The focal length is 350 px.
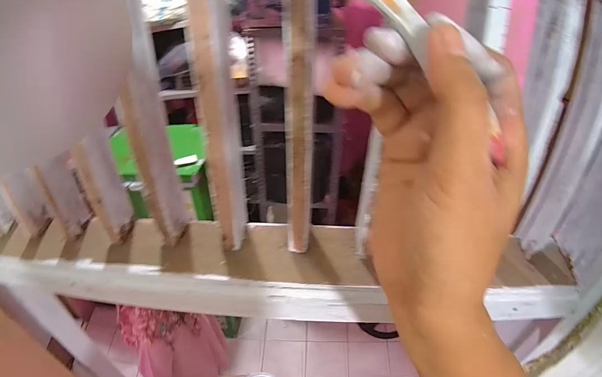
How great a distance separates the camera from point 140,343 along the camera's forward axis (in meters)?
1.086

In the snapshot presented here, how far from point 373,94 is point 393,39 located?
0.028m

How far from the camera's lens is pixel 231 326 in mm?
2203

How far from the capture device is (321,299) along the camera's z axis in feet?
1.007

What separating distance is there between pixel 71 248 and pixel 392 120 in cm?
36.8

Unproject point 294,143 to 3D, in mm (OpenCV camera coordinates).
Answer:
(-5, -35, 265)

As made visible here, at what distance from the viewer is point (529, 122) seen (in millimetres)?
253

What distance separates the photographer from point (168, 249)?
0.335 meters

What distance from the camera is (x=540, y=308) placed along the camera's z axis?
29.9cm

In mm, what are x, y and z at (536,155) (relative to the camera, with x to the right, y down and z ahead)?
(203, -37, 248)

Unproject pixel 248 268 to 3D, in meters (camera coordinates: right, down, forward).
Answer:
(-0.049, 0.076, 0.320)

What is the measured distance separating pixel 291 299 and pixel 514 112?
247mm

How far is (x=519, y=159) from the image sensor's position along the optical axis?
13.3cm

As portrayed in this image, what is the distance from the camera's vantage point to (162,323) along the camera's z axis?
43.18 inches

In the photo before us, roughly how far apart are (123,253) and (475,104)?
35.0 centimetres

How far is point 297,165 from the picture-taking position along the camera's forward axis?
0.275 metres

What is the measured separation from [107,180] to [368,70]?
280 mm
